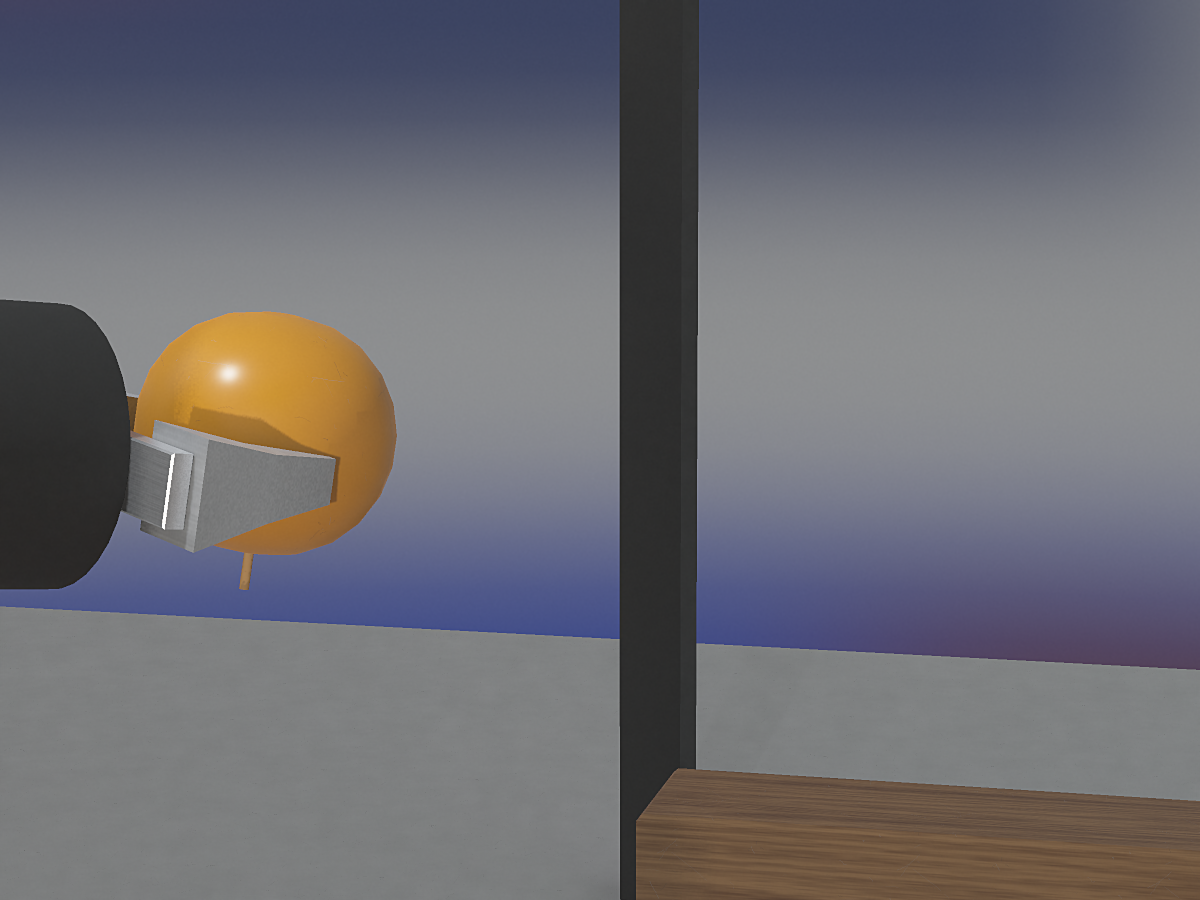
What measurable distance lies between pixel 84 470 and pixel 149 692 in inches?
157.94

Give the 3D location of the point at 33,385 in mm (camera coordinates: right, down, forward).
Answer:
(-128, -15, 665)

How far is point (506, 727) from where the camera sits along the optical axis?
4.41 meters

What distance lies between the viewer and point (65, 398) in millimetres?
669

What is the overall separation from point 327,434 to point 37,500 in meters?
0.08

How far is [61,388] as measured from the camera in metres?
0.67

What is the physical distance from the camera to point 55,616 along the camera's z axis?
515.2 centimetres

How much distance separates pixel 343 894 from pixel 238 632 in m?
1.45

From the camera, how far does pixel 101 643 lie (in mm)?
4950

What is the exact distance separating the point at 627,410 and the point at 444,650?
148.3cm

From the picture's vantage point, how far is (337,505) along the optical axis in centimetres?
72.4

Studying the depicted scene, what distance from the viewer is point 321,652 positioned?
488.4 cm

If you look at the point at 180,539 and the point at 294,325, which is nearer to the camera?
the point at 180,539

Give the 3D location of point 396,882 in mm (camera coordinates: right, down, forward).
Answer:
(-254, 540, 3675)

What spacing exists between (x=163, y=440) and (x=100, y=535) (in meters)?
0.03

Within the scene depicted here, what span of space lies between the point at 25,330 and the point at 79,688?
4.05 m

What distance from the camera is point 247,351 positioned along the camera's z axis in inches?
28.26

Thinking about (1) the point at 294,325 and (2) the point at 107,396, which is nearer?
(2) the point at 107,396

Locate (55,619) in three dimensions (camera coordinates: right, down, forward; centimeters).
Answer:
(-94.9, 29.5, 512.9)

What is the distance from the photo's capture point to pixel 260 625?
5.08 metres
